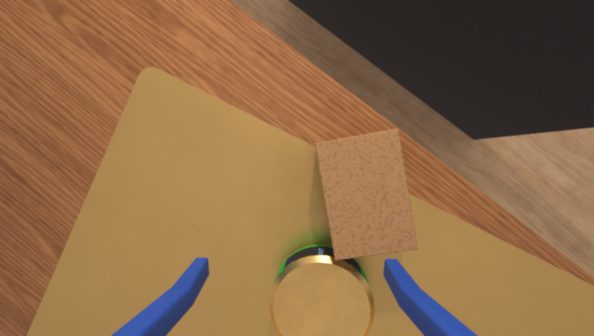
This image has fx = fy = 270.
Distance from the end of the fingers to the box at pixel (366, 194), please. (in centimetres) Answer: Approximately 9.7 cm
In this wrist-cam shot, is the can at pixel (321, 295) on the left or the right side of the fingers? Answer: Right
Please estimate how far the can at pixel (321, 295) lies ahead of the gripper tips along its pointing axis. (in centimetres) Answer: Approximately 7.6 cm
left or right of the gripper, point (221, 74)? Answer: Left
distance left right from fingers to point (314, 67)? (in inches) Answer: 0.6 in to the right
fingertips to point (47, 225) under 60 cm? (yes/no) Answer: Yes
